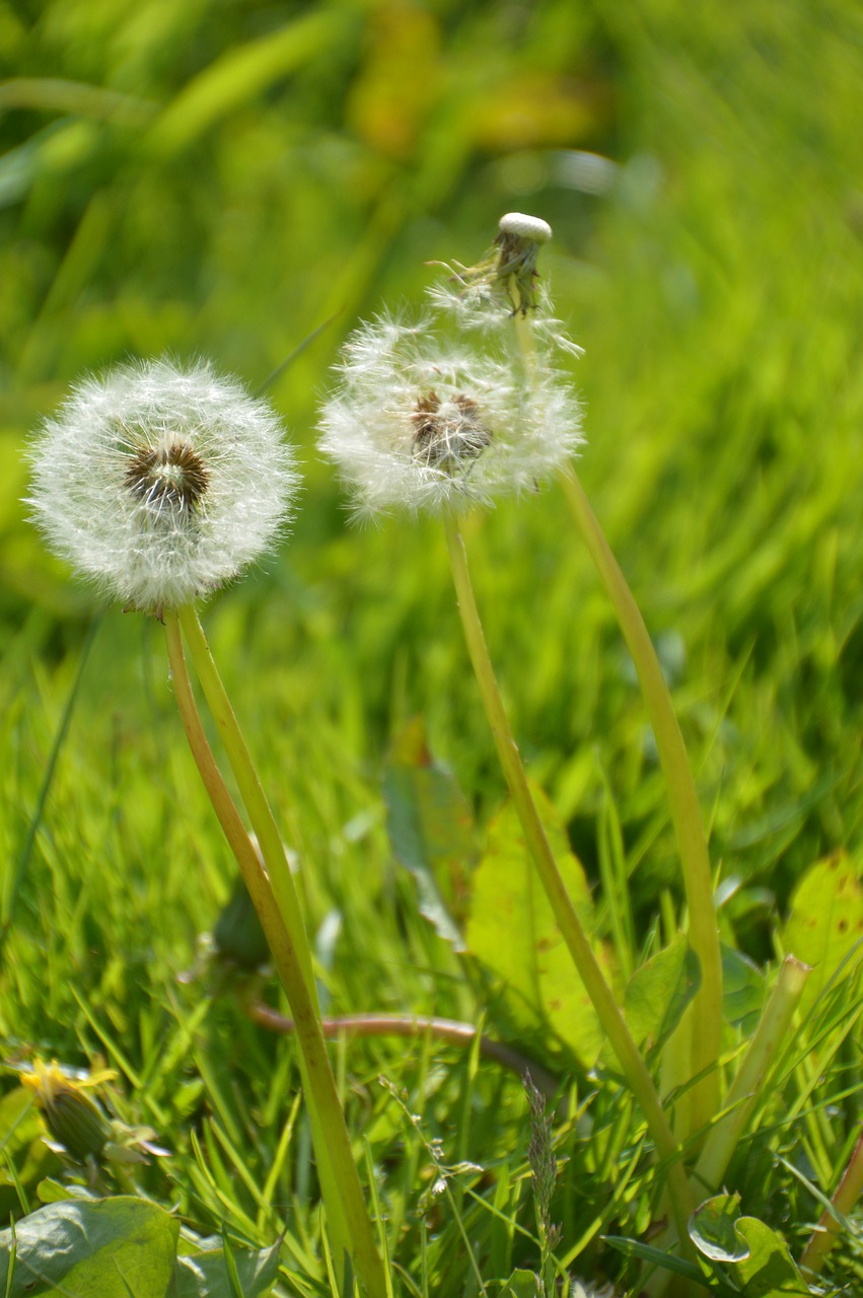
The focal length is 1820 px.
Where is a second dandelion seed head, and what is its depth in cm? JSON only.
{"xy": [451, 399], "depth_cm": 31.2}
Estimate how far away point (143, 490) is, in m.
0.292
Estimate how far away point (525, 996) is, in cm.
36.1
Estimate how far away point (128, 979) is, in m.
0.413
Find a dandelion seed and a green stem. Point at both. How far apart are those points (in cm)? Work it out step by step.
Dandelion seed: pixel (161, 482), depth: about 29.1 cm
Green stem: pixel (560, 886), depth: about 31.3 cm
Difference across the image: about 9.4 cm
Depth difference = 31.3 - 29.1 = 2.2 cm
Total distance = sqrt(difference across the image^2 + depth difference^2) = sqrt(9.4^2 + 2.2^2) = 9.7 cm
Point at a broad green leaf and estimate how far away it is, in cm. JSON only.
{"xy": [534, 932], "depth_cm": 35.8}
